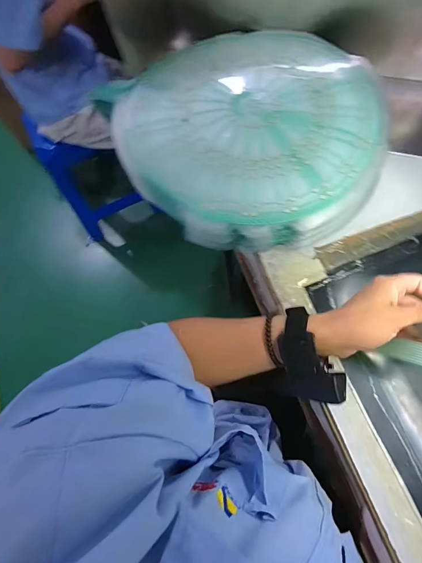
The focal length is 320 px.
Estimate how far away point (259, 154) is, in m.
0.429
